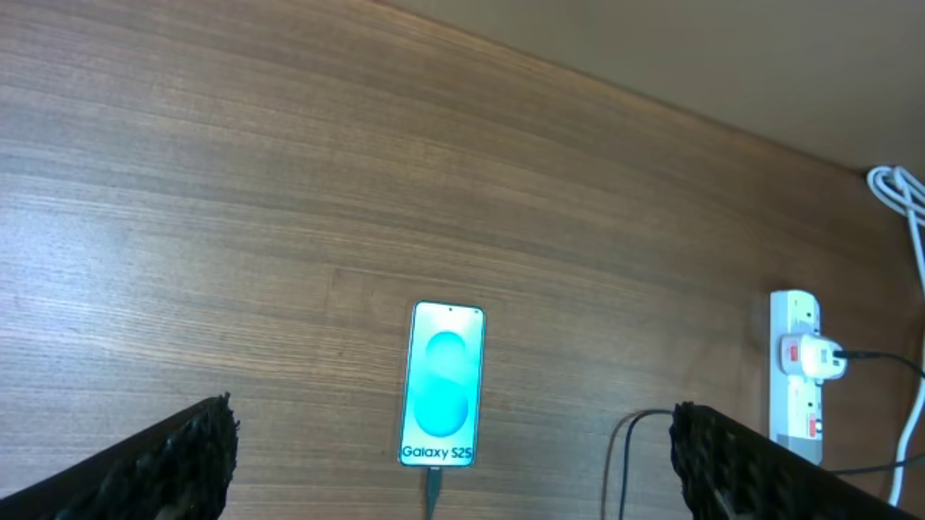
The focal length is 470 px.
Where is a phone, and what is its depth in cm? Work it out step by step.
Location: (448, 324)
Edge pixels: (435, 465), (451, 304)
Span in the image = √((451 - 435)² + (465 - 304)²) = 162 px
Physical span ≈ 14.5 cm
Depth = focal length · physical span / span in the image = 470 · 14.5 / 162 = 42.1 cm
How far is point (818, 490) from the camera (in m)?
0.06
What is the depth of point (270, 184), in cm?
42.1
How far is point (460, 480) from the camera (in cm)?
42.8
